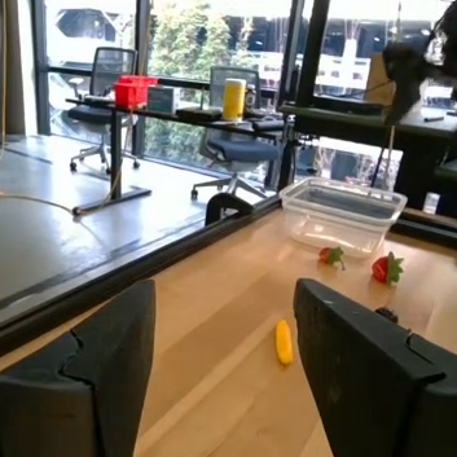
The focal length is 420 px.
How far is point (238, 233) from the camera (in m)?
0.651
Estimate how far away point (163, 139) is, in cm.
417.3
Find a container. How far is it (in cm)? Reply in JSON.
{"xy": [342, 215], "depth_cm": 59.4}
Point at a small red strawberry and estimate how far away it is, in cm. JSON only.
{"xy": [387, 269], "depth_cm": 54.3}
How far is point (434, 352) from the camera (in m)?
0.067
